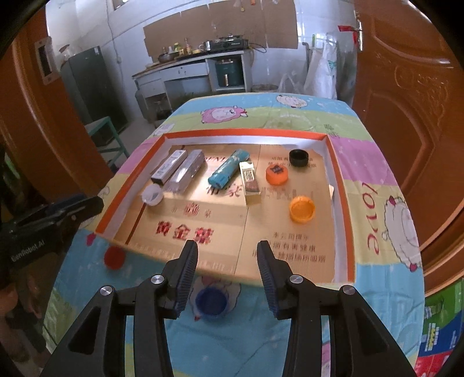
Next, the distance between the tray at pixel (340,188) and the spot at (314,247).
The distance is about 7.7 cm.
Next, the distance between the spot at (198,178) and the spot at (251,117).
The distance is about 21.4 cm.
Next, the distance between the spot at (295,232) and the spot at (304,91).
The distance is about 146.8 cm.
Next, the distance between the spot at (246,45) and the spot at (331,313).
The distance is about 176.8 cm.
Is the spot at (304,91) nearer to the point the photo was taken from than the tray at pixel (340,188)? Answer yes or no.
No
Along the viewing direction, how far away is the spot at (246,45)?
It's 113.6 cm away.
